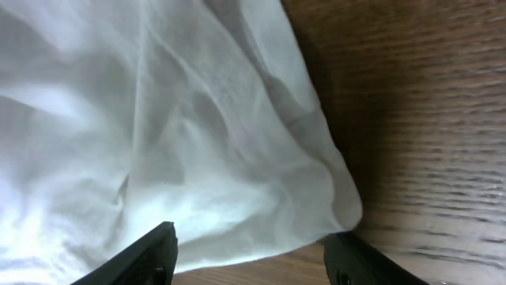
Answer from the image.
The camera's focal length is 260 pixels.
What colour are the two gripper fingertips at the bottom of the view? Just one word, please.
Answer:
Black
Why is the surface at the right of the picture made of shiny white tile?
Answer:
It isn't; it looks like brown wood.
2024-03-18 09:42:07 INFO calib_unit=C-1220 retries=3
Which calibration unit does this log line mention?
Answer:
The log line gives the calibration unit as C-1220.
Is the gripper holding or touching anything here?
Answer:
Its two dark fingertips are right at the edge of the fabric, but it's not clear whether they are touching it.
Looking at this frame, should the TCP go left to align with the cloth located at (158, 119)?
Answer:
Yes.
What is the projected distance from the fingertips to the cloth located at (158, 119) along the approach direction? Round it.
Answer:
Something like 0.03 m.
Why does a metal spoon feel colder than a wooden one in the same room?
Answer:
Metal conducts heat away from your hand faster than wood does, so it feels colder.
